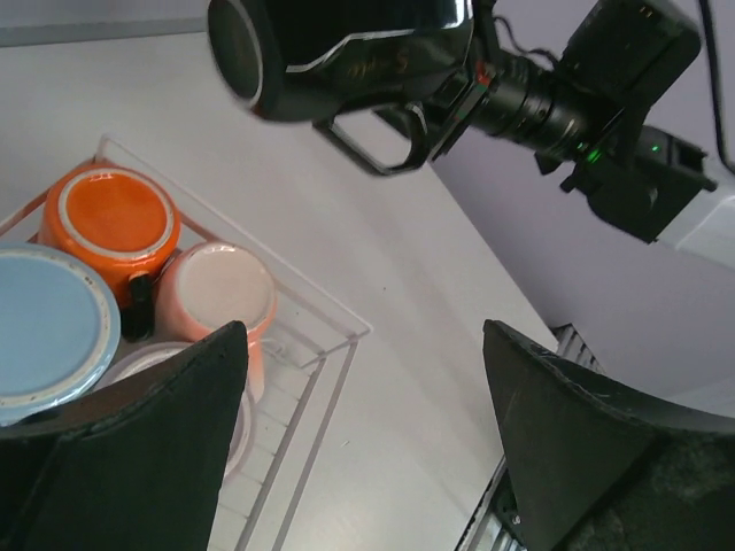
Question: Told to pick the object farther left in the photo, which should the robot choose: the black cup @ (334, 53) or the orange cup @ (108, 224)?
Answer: the orange cup

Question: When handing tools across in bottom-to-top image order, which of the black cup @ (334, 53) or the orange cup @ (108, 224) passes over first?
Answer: the orange cup

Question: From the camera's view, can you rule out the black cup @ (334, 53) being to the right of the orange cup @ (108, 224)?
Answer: no

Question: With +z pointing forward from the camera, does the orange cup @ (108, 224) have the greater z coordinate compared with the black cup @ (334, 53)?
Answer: yes

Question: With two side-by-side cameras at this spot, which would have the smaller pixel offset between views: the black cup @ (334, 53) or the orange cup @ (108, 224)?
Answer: the orange cup

